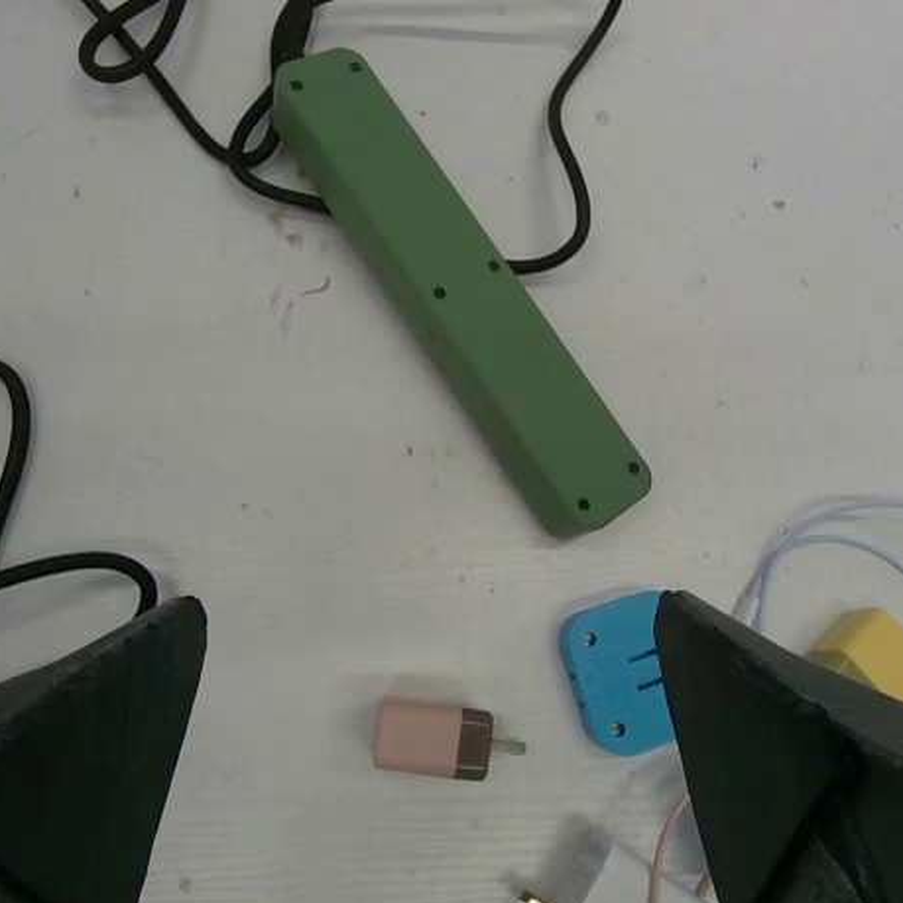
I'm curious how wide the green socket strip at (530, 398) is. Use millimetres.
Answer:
~50 millimetres
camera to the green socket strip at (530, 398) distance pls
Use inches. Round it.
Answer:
~13 inches
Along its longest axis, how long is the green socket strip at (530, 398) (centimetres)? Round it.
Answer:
~25 centimetres
